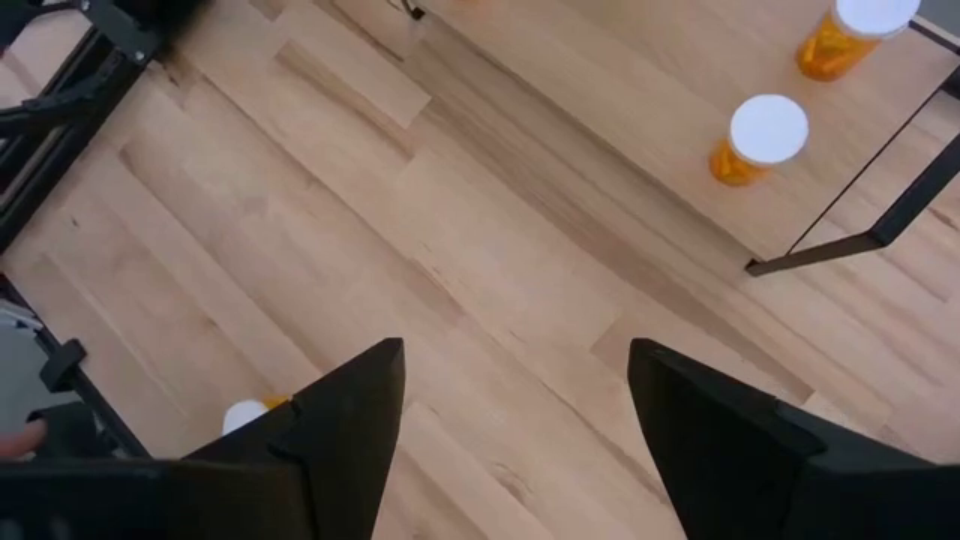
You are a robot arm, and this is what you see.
Should you shift left or right to be lined up with the round white cap at (768, 125)? Answer: Right
Would you say the bottle at (861, 23) is left or right of the gripper? Answer: Right
How far ahead of the fingertips, along the approach axis, is the round white cap at (768, 125)? In centimeters, please. Answer: 22.2 cm
